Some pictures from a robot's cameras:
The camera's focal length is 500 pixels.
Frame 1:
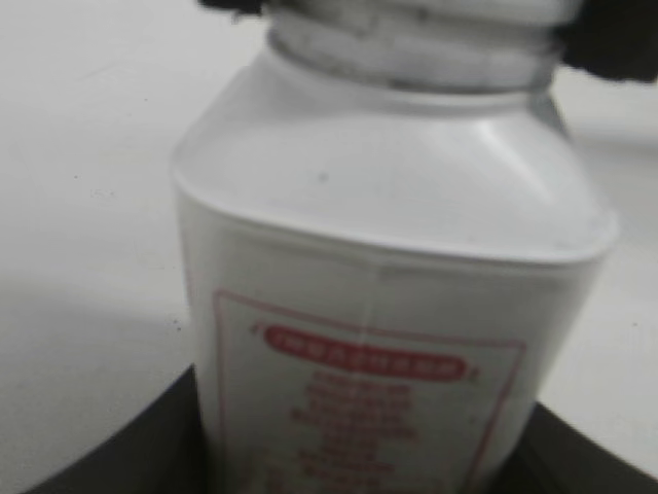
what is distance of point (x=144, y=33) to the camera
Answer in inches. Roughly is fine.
13 inches
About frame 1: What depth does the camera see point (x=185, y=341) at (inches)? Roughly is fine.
6 inches
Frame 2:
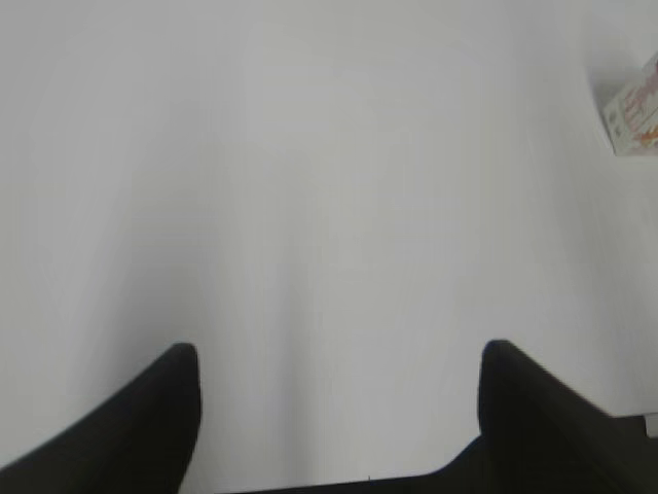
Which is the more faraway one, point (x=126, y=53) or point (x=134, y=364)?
Point (x=126, y=53)
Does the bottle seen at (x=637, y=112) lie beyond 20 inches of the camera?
No
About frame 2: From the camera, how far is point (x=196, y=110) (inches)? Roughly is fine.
18 inches
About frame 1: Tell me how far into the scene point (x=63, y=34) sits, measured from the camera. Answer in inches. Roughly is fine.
13 inches
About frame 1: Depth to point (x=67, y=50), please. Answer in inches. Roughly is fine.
12 inches
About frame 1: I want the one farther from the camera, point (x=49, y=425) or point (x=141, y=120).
Point (x=141, y=120)
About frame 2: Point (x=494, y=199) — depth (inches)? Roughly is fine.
17 inches
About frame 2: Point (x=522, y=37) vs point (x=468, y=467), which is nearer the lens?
Point (x=468, y=467)
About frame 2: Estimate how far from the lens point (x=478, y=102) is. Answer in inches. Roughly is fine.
18 inches
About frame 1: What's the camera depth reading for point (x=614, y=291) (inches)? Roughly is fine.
7 inches
